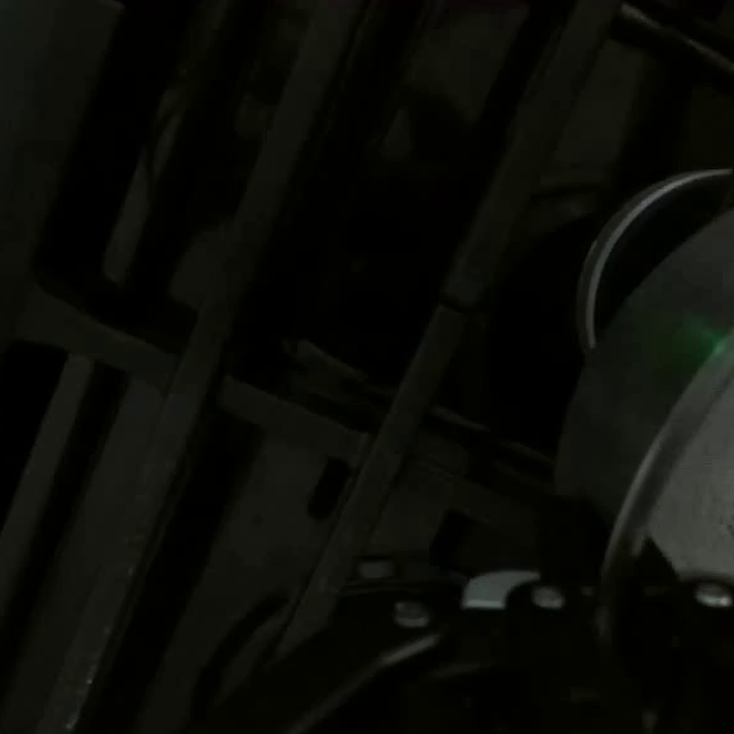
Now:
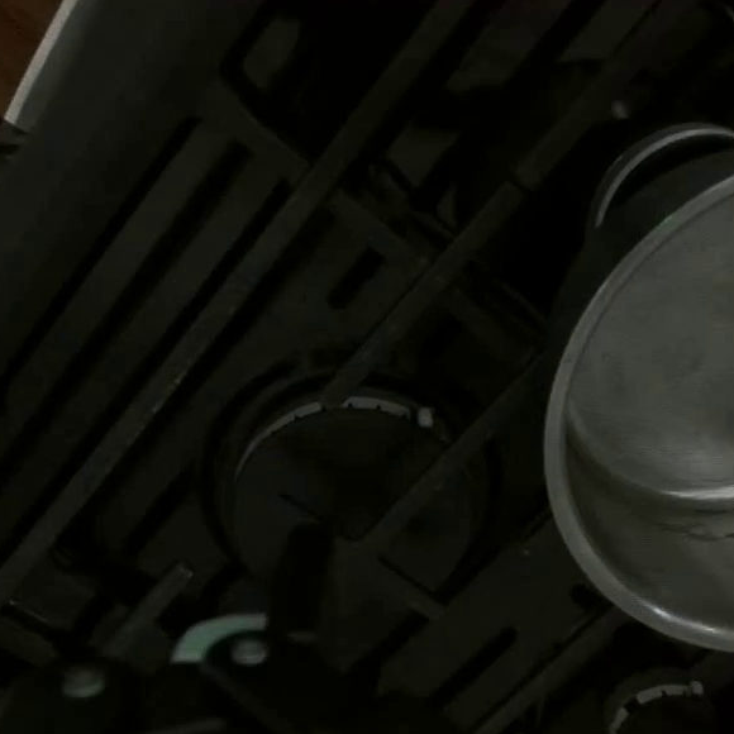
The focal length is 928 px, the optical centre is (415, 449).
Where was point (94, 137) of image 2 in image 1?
out of view
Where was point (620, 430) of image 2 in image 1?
hidden
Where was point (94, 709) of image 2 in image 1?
on the gripper
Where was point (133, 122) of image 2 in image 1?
out of view
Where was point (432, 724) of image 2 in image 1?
on the gripper
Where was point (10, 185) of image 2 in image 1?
out of view
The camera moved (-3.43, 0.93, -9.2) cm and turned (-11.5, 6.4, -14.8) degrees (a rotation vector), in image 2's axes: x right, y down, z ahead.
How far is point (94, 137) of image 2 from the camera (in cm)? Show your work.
Same point in image 1: out of view, so can't triangulate
Depth by eye ≈ 29.0 cm
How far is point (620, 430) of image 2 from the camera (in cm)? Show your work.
Same point in image 1: hidden, so can't triangulate
Depth by eye ≈ 34.3 cm
